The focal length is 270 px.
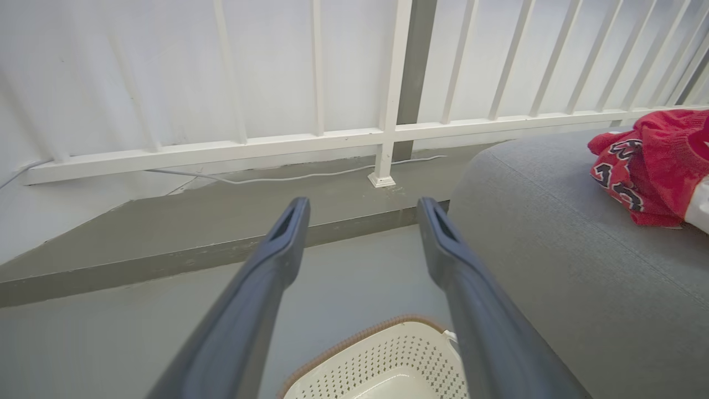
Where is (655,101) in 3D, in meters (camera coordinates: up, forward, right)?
(0.422, 1.198, 1.423)

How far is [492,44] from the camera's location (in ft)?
3.32

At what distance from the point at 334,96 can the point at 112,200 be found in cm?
73.2

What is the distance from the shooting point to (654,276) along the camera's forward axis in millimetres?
320

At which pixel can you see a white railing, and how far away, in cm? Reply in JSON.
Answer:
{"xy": [381, 132], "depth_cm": 78.2}

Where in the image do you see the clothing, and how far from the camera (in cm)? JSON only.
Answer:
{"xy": [648, 166], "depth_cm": 33.3}

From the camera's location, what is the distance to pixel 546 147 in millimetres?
543

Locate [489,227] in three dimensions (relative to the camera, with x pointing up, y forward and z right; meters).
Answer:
(-0.076, 0.547, 0.274)

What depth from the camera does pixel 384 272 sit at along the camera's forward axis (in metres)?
0.69

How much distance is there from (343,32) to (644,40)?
4.034 feet

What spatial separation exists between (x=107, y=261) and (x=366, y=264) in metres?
0.60

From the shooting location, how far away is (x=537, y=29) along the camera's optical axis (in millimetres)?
990

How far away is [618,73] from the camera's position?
3.319ft

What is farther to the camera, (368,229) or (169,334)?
(368,229)

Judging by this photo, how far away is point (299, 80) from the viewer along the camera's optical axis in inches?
34.36

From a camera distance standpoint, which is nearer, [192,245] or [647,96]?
[192,245]

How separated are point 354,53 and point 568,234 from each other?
77.8 centimetres

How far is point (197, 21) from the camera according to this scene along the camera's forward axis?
27.60 inches

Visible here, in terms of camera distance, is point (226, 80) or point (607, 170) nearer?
point (607, 170)
